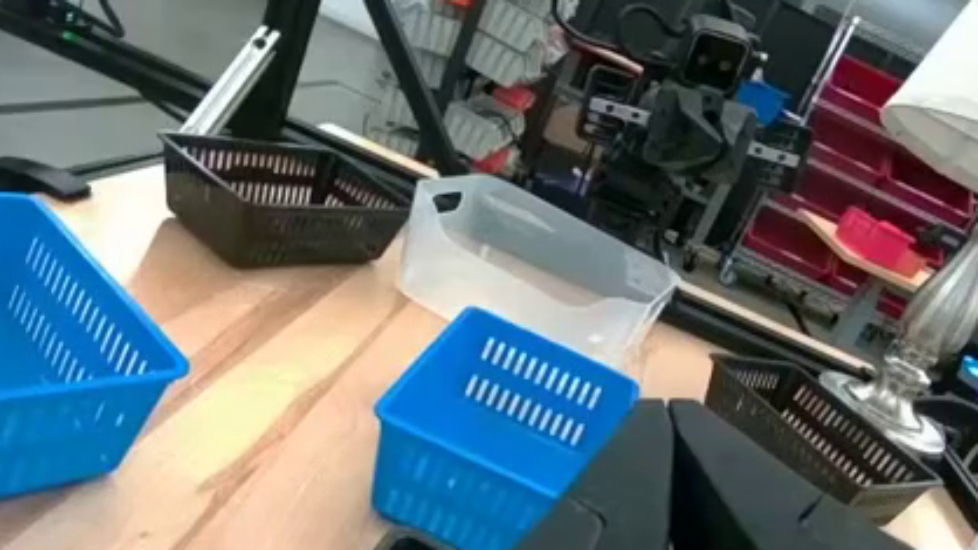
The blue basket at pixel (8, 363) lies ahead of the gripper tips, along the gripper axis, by 20 cm.
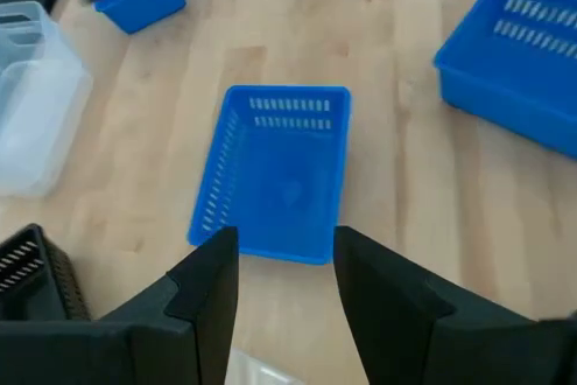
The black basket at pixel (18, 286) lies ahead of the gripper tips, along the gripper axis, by 22 cm.
